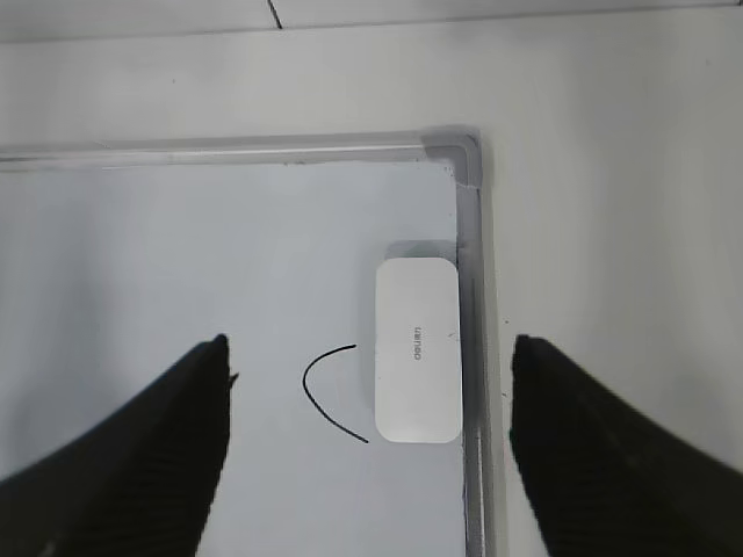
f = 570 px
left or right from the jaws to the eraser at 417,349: right
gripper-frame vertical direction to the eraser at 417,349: down
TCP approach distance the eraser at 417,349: 24 cm
